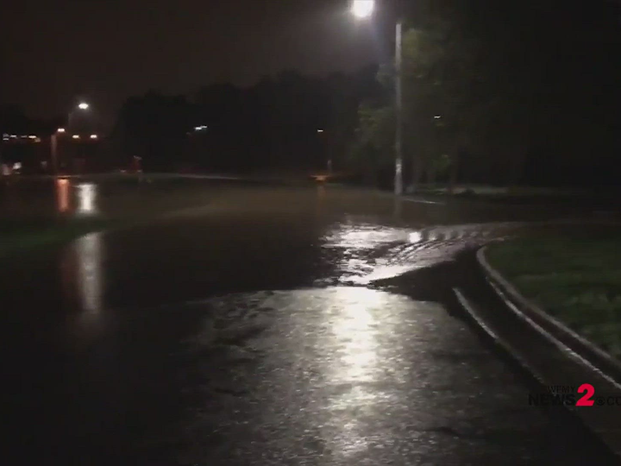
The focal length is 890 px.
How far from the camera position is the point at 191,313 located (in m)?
11.8

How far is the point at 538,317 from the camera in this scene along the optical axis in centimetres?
1098

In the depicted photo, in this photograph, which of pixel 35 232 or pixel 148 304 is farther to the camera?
pixel 35 232

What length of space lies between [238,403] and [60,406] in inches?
58.2

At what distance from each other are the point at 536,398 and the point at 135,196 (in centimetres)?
3638

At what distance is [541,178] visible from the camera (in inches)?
2021

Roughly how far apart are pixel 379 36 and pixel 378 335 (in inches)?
1305

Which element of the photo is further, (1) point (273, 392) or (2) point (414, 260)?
(2) point (414, 260)

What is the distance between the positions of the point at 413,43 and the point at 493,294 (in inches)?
1035

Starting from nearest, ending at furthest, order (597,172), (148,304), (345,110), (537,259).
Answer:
(148,304)
(537,259)
(597,172)
(345,110)

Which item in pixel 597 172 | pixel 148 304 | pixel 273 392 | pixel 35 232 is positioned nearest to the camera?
pixel 273 392

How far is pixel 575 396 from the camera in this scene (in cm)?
759

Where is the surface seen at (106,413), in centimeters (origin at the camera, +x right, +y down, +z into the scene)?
(-164, 145, 714)

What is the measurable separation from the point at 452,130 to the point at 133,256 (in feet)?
74.6

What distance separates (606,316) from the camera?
10.5m

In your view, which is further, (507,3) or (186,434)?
(507,3)

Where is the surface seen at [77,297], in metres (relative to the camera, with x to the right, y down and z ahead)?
(-3.46, 0.96, 13.16)

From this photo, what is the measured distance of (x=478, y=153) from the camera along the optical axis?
40571mm

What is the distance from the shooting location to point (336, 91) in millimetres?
74556

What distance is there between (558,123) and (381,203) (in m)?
8.48

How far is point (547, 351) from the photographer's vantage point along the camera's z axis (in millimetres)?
9313

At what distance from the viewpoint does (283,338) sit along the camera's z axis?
10.0 meters

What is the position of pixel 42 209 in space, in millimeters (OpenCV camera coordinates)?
(-10006, -877, 33123)
